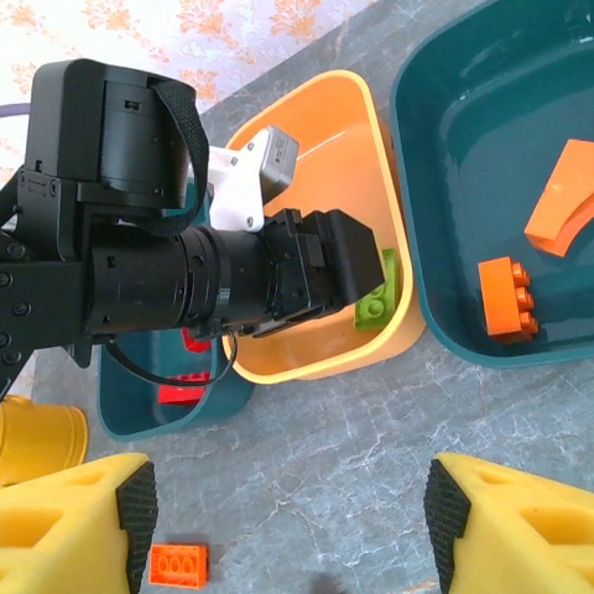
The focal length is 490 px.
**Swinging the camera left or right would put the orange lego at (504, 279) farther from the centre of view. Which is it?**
Left.

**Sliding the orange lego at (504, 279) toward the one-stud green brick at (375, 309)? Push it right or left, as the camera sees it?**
Left.

